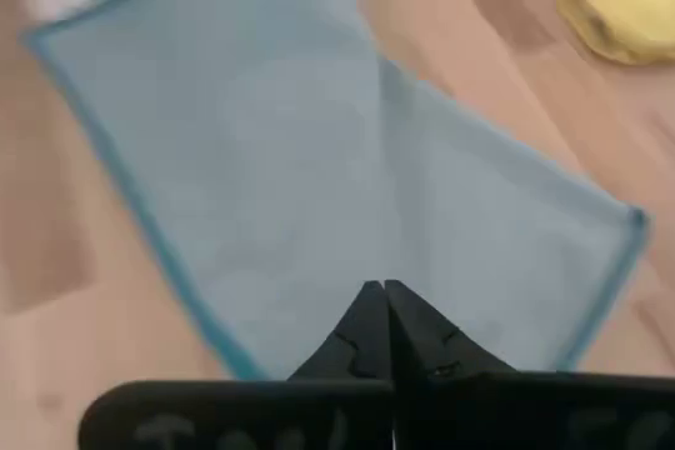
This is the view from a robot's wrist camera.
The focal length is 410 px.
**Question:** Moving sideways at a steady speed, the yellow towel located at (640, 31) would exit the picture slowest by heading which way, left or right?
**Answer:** left

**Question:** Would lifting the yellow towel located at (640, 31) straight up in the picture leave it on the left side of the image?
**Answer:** no

